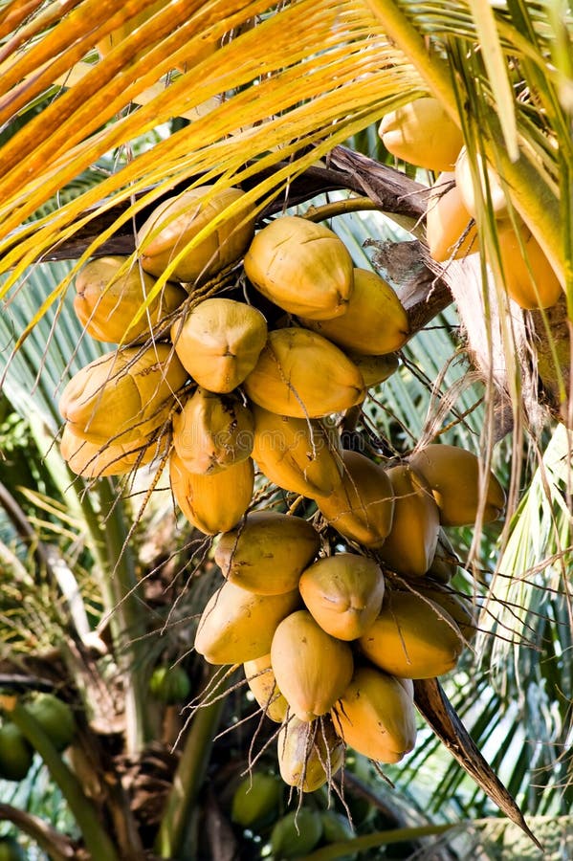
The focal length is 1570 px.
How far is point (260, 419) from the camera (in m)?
2.60
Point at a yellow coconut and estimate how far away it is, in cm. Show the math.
Position in the image: (123, 394)
Edge pixels: (68, 421), (182, 365)
Size in pixels = sqrt((182 - 68)^2 + (421 - 365)^2) = 127 px
Real size: about 20.4 cm
Depth = focal length * real size / size in pixels = 1570 * 20.4 / 127 = 252.2 cm
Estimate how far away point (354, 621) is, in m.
2.58
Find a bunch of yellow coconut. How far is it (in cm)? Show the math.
Position in the image: (275, 421)
Edge pixels: (169, 201), (404, 751)
Size in pixels = sqrt((404 - 169)^2 + (751 - 201)^2) = 598 px
Real size: about 99.0 cm
Depth = focal length * real size / size in pixels = 1570 * 99.0 / 598 = 259.9 cm
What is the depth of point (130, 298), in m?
2.55
